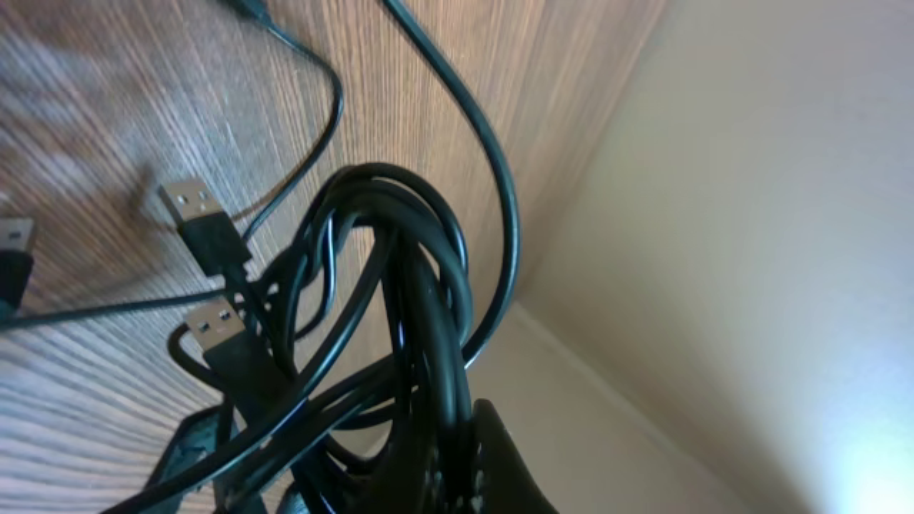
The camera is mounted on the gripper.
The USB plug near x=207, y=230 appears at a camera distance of fifteen centimetres.
